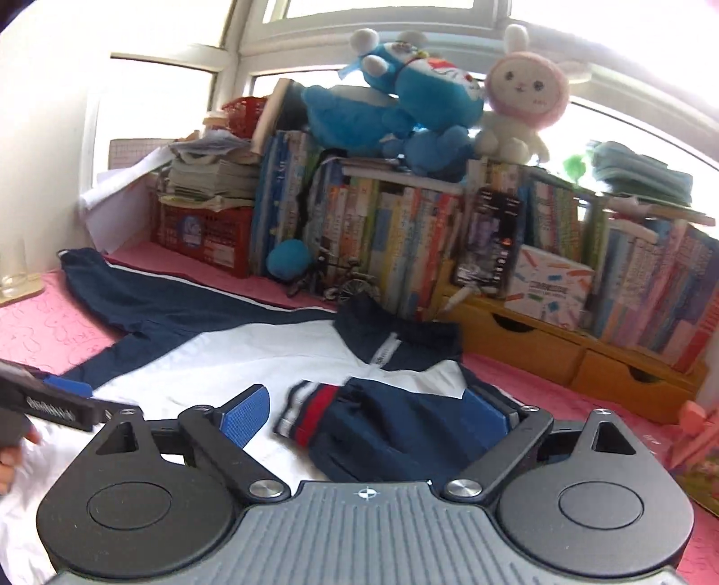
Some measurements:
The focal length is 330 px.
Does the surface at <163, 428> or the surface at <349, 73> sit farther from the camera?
surface at <349, 73>
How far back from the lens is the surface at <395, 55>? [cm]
45
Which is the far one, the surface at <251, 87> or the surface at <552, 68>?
surface at <251, 87>
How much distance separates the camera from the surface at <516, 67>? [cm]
43
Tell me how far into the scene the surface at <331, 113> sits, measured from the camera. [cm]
50
